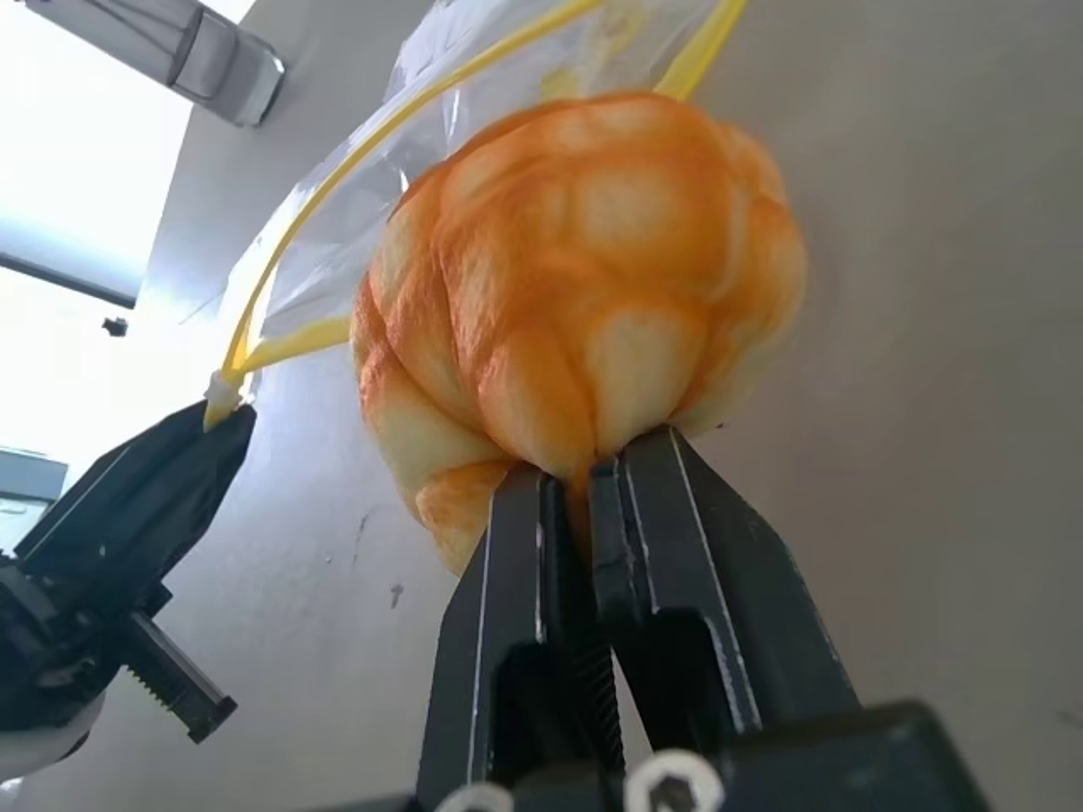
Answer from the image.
What is the maximum extent of the round yellow-orange bun? Round it.
Approximately 7cm.
